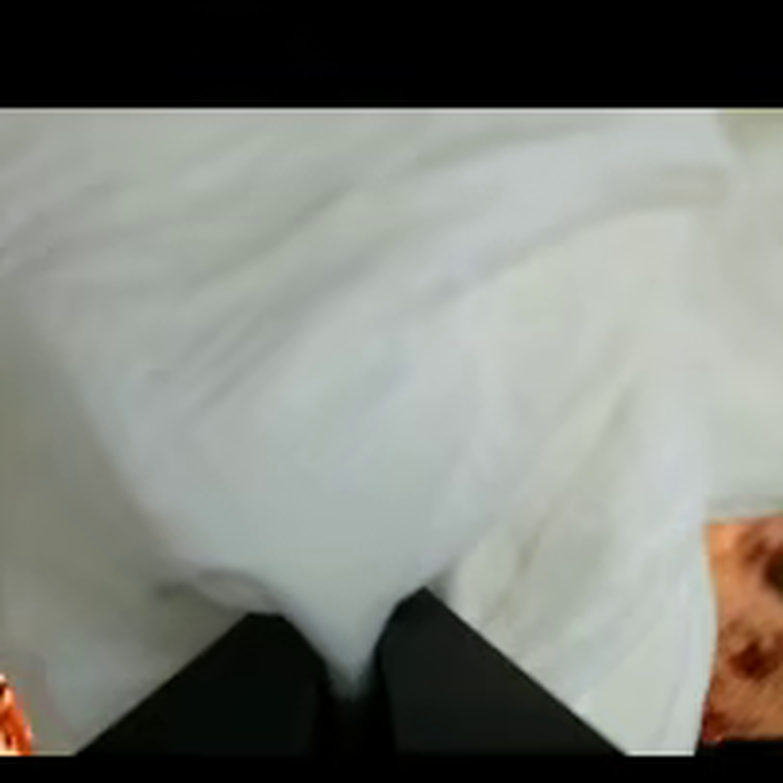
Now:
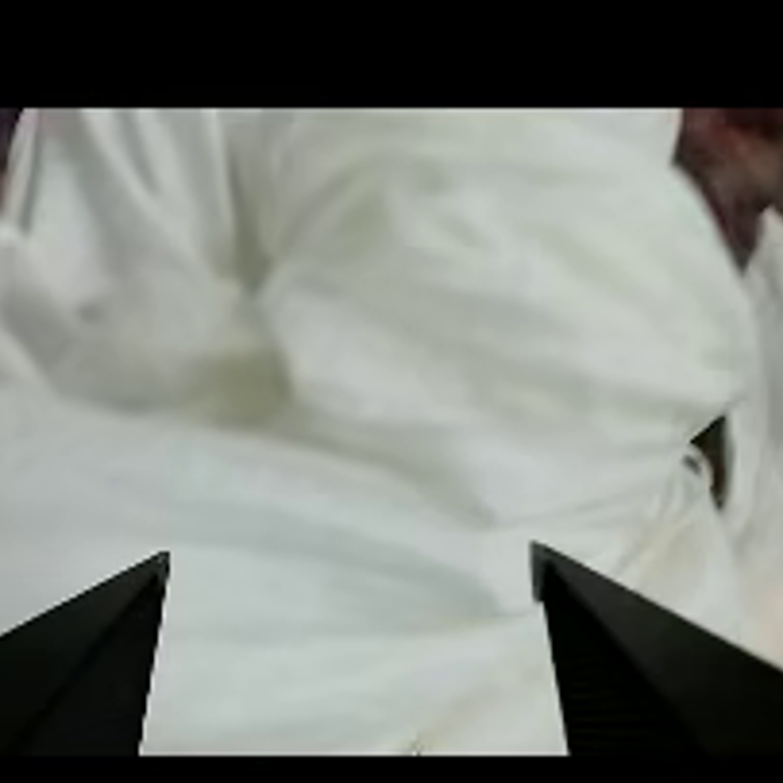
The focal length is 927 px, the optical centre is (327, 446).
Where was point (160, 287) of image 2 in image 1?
out of view
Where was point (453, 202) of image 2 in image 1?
out of view
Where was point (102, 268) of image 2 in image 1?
out of view
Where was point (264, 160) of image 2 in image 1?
out of view
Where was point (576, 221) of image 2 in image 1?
out of view
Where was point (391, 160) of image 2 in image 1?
out of view
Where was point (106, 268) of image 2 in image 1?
out of view
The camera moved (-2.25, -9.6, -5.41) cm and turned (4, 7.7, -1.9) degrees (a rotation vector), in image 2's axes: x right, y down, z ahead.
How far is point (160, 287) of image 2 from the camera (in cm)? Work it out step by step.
In image 1: out of view, so can't triangulate
Estimated depth ≈ 38.1 cm
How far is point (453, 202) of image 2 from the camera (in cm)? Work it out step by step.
In image 1: out of view, so can't triangulate
Estimated depth ≈ 41.0 cm
